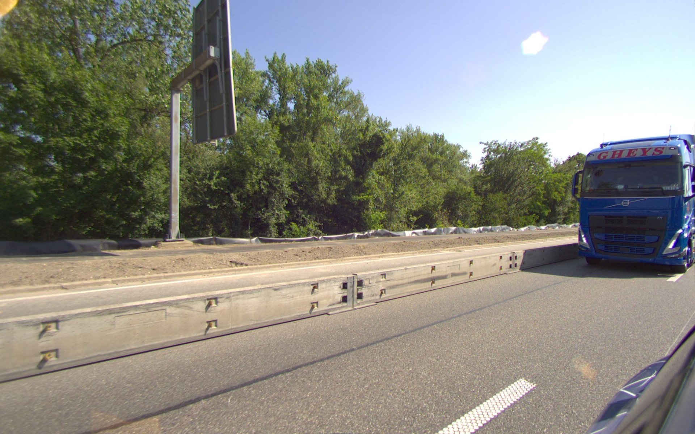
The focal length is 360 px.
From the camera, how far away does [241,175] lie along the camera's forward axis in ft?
50.6

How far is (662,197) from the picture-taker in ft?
31.2

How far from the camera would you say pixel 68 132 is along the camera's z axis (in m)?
12.5

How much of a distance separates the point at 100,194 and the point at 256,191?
5817mm

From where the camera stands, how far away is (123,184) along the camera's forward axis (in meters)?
13.0

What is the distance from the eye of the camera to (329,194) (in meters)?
19.4

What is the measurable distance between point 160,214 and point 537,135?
37234 millimetres

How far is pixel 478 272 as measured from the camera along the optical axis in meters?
8.33

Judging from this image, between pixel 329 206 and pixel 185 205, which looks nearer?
pixel 185 205

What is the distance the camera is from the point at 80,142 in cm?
1197

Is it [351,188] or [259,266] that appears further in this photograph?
[351,188]

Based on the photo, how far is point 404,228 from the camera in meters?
25.2

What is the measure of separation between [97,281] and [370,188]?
15.0m

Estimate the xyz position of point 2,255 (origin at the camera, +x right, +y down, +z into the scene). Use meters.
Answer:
(-9.30, 1.12, 9.81)

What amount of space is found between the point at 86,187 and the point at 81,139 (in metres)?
1.92

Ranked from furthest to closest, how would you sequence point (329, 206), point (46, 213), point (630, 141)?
1. point (329, 206)
2. point (46, 213)
3. point (630, 141)

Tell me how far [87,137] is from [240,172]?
19.0 ft

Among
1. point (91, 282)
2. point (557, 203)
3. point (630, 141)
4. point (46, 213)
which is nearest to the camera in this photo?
point (91, 282)

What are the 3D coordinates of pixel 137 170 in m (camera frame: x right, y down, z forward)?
(-7.35, -1.46, 12.82)

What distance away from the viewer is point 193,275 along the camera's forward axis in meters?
8.48

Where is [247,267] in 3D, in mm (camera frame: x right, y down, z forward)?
(-2518, 1370, 9445)

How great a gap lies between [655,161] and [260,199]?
13.8 m

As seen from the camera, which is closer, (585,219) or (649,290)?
(649,290)
